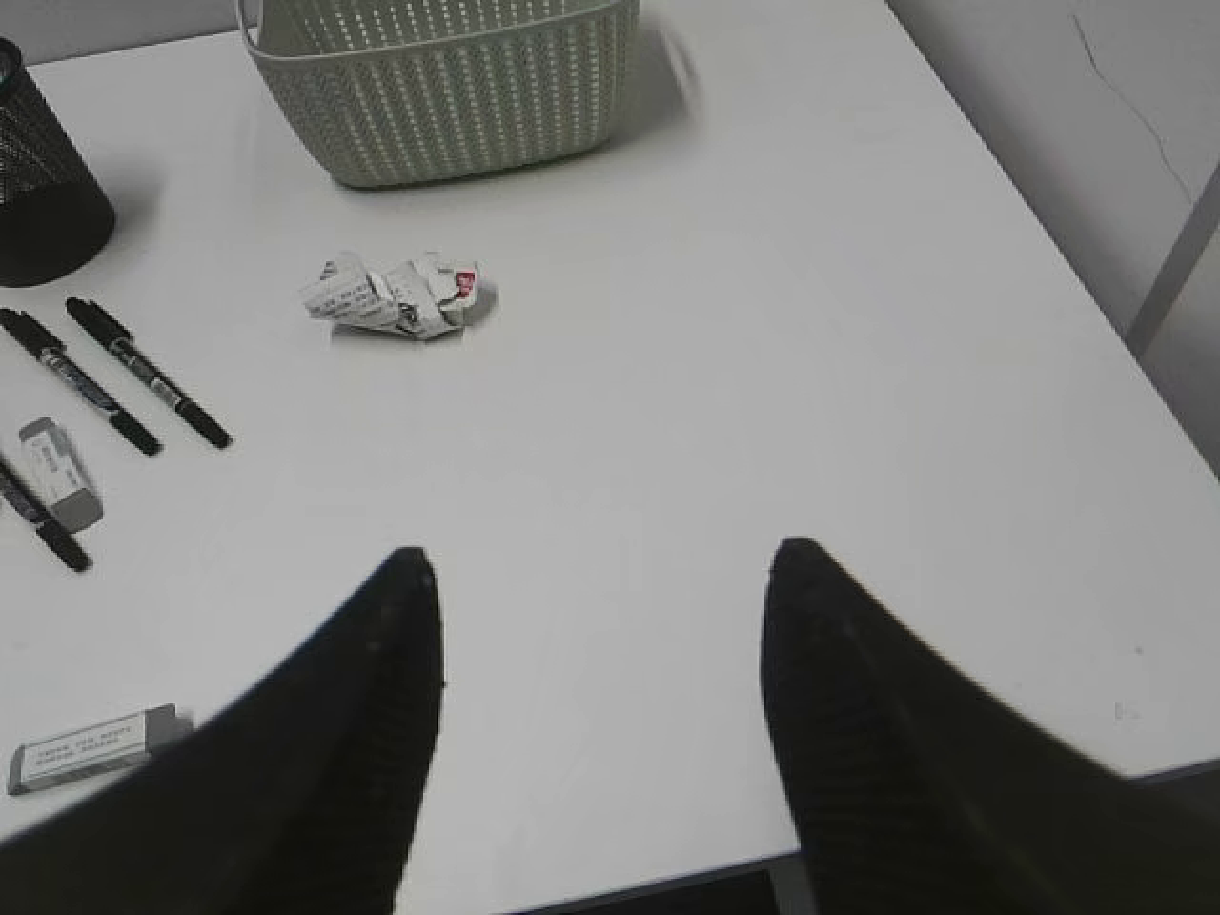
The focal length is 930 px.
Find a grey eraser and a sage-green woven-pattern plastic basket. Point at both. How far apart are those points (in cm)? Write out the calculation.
Grey eraser: at (94, 750), depth ~ 32.5 cm
Sage-green woven-pattern plastic basket: at (448, 86), depth ~ 45.5 cm
Difference in the image plane ~ 29.3 cm
Depth difference = 45.5 - 32.5 = 13.0 cm
Straight-line distance = sqrt(difference in the image plane**2 + depth difference**2) = sqrt(29.3**2 + 13.0**2) = 32.1 cm
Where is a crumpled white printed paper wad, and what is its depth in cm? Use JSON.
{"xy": [397, 294], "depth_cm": 43.2}
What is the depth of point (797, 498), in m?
0.37
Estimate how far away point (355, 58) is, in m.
0.44
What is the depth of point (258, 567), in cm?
37.5
